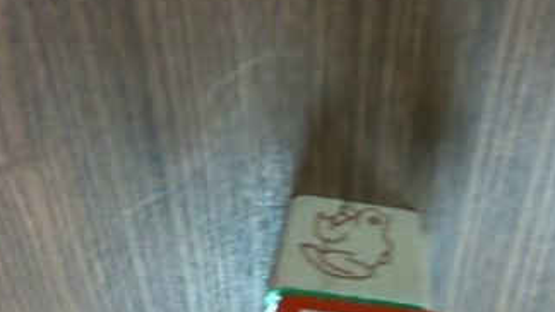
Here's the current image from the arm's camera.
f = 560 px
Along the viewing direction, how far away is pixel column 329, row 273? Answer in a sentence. In this image, the depth of pixel column 329, row 273 is roughly 101 mm.
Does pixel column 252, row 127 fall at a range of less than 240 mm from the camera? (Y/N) Y
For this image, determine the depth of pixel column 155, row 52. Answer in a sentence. The distance between the lens and pixel column 155, row 52 is 114 mm.
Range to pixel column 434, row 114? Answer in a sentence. By my estimate, pixel column 434, row 114 is 109 mm from the camera.
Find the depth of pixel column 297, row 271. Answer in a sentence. Pixel column 297, row 271 appears at a camera distance of 102 mm.
